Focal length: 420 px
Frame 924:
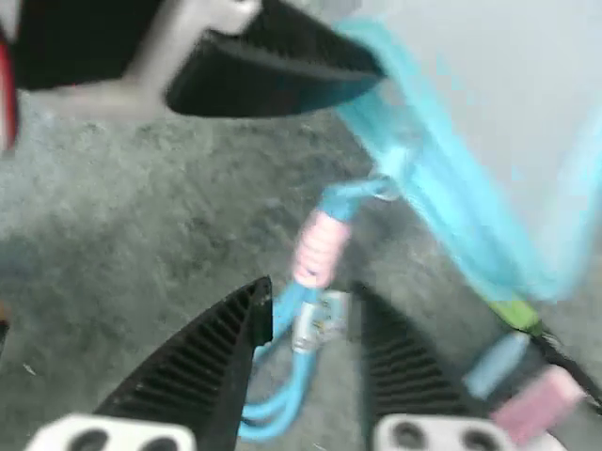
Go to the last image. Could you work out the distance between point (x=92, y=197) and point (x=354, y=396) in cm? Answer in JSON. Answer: {"answer_cm": 18.0}
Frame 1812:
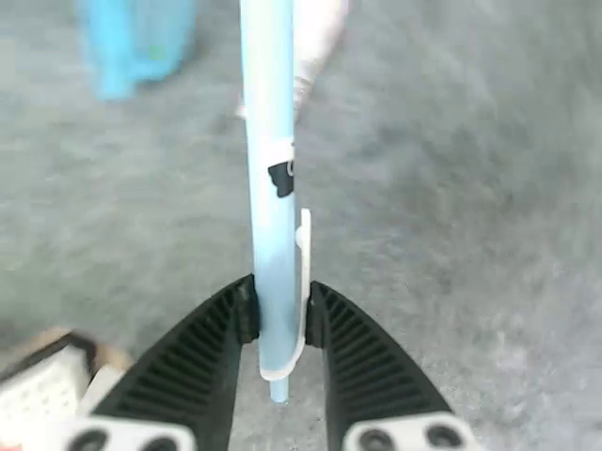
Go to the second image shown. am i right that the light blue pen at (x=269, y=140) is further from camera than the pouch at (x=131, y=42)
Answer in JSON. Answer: {"answer": false}
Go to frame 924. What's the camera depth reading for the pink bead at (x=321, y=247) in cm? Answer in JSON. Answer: {"answer_cm": 21.5}
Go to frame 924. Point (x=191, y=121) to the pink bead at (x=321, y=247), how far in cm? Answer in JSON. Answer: {"answer_cm": 10.8}
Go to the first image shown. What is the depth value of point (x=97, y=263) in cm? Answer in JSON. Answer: {"answer_cm": 23.4}
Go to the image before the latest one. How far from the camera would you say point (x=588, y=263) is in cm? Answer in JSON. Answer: {"answer_cm": 23.4}
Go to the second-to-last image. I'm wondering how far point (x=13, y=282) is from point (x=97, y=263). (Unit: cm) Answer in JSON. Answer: {"answer_cm": 4.5}
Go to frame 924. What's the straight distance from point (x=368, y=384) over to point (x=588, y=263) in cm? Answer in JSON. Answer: {"answer_cm": 20.3}
